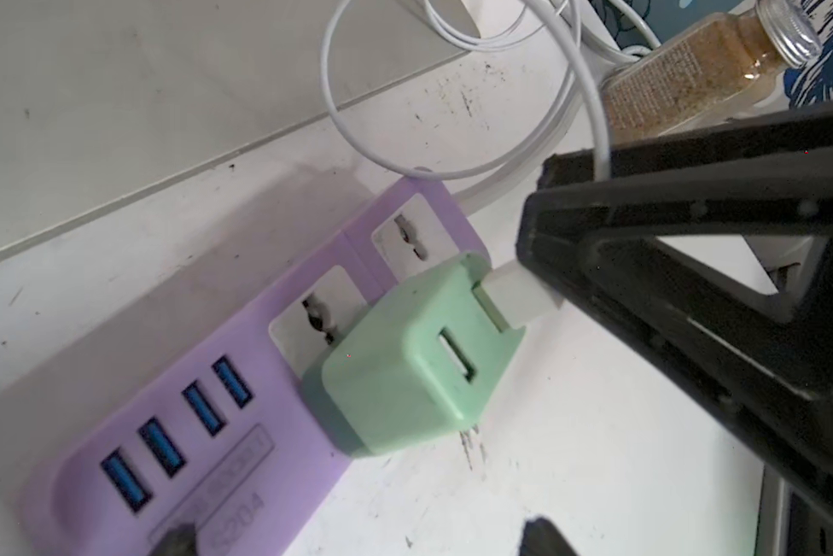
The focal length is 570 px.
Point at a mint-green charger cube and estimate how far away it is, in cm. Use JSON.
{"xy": [405, 379], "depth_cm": 12.4}
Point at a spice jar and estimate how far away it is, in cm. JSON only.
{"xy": [725, 59], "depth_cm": 32.9}
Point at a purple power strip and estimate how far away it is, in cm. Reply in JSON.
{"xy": [258, 472], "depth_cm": 13.7}
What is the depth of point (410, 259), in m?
0.19
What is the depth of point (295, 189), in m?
0.21
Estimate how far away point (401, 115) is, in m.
0.27
